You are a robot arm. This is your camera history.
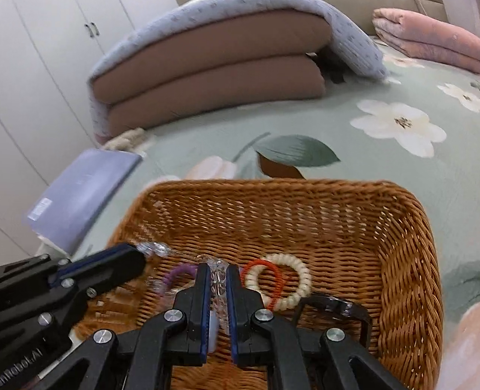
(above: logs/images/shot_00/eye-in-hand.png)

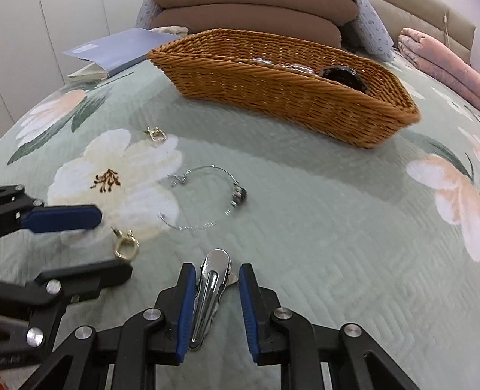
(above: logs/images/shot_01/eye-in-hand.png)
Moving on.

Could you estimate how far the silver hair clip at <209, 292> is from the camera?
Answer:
roughly 4.3 inches
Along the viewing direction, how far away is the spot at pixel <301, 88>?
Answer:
roughly 6.7 inches
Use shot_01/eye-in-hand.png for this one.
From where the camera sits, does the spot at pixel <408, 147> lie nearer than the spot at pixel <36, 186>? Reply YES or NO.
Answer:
NO
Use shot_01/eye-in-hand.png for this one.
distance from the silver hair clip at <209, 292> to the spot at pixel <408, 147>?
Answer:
roughly 10.5 inches
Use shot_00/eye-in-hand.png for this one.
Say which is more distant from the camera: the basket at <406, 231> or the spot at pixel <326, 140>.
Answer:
the spot at pixel <326, 140>
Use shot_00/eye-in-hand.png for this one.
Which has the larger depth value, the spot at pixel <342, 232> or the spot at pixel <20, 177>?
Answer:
the spot at pixel <20, 177>
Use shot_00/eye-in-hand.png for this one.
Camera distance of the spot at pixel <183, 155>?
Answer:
roughly 16.3 inches
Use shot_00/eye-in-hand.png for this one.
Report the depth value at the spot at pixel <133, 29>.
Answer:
roughly 54.5 inches
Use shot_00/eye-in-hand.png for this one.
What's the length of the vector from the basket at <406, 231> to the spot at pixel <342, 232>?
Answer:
roughly 2.4 inches
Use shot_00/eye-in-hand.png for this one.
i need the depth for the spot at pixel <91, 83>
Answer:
roughly 19.1 inches
